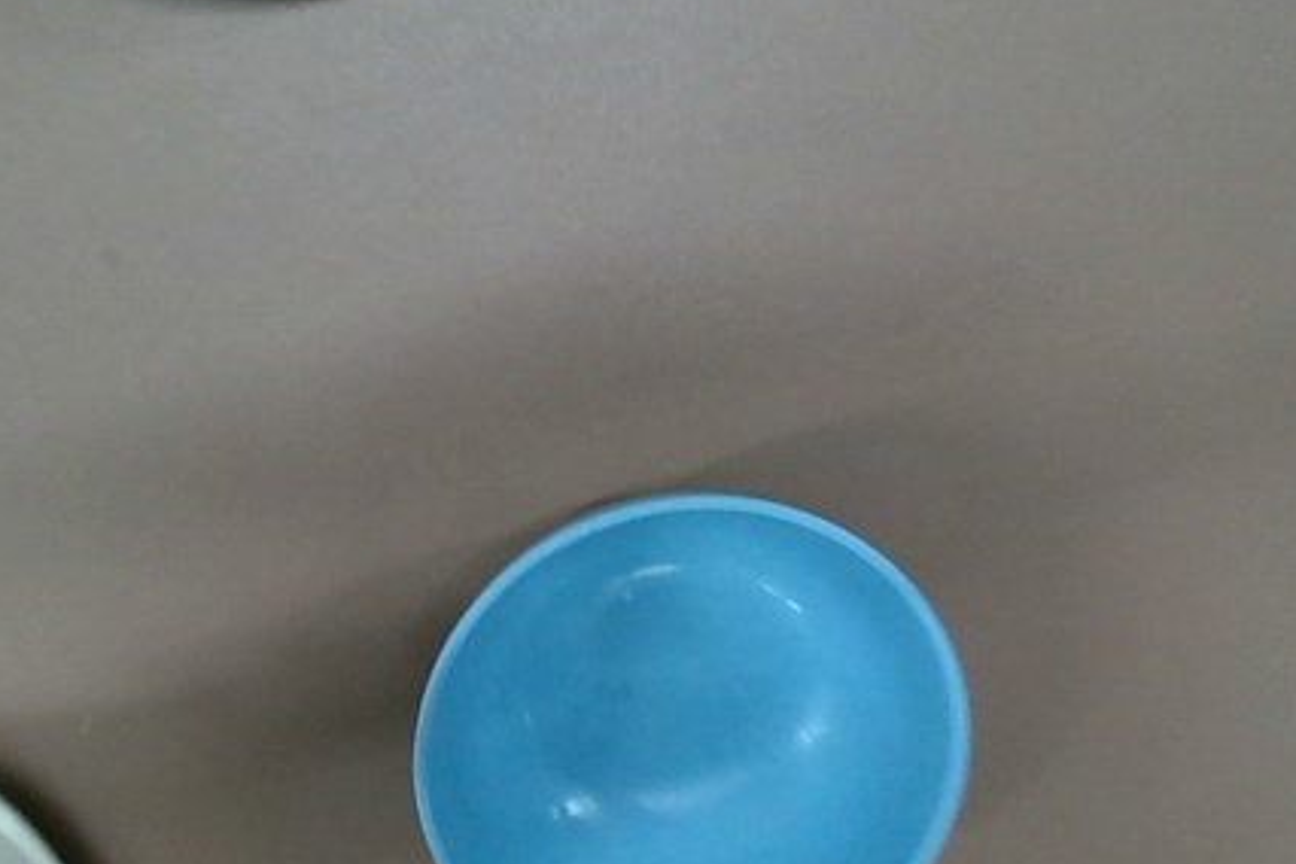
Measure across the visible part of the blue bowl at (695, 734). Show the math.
True span: about 13.4 cm
Edge pixels: (415, 749), (965, 749)
Span in pixels = 965 - 415 = 550 px
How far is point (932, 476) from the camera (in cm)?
32.5
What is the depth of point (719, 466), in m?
0.319
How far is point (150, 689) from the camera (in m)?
0.323
